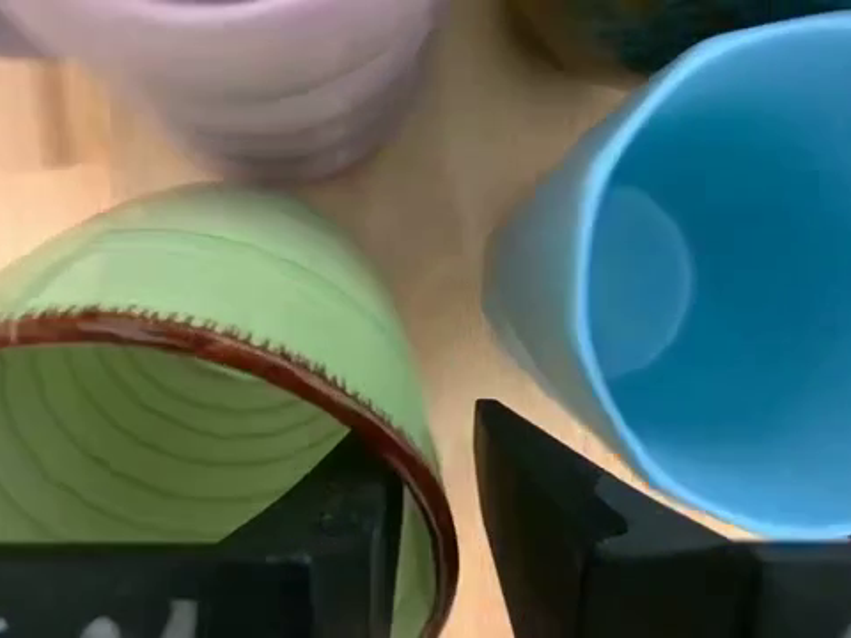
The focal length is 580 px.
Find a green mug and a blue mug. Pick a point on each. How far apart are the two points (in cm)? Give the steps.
Green mug: at (112, 404), depth ≈ 14.5 cm
Blue mug: at (722, 277), depth ≈ 16.7 cm
Offset across the image ≈ 17.1 cm
Depth offset = 16.7 - 14.5 = 2.2 cm
Straight-line distance = √(offset across the image² + depth offset²) = √(17.1² + 2.2²) = 17.2 cm
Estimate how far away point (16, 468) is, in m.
0.118
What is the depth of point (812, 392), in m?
0.124
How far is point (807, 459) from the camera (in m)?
0.112
